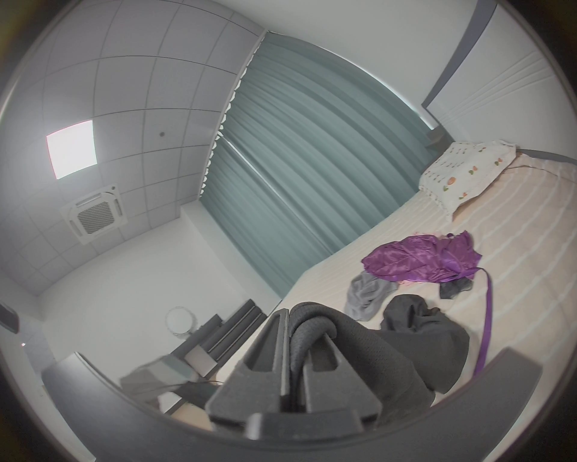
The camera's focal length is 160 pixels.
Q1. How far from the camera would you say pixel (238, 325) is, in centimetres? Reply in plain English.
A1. The camera is separated from pixel (238, 325) by 233.0 cm.

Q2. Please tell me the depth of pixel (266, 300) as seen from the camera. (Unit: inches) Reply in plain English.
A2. Looking through the camera, pixel (266, 300) is about 111.4 in away.

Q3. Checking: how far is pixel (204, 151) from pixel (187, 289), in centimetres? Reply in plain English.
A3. The distance from pixel (204, 151) to pixel (187, 289) is 248.1 cm.

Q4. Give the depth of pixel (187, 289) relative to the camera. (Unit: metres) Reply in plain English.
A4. Pixel (187, 289) lies at roughly 2.459 m from the camera.

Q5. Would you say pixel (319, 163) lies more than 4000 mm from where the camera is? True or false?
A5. False.

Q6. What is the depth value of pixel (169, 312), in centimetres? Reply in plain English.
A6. Pixel (169, 312) lies at roughly 207.8 cm from the camera.

